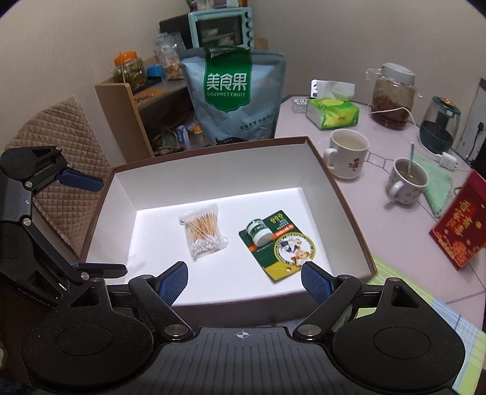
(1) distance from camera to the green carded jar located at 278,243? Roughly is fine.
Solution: 0.36 metres.
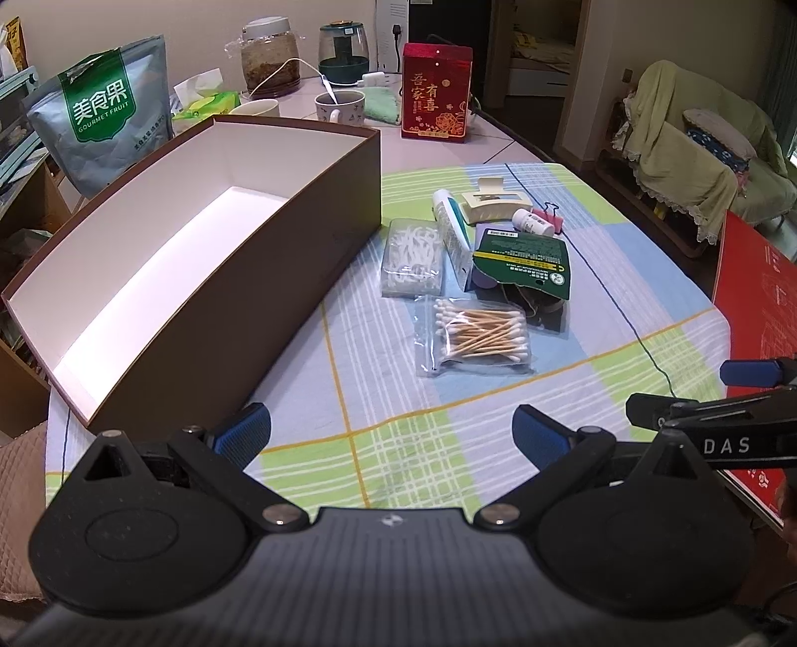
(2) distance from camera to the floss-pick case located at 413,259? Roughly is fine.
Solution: 0.35 metres.
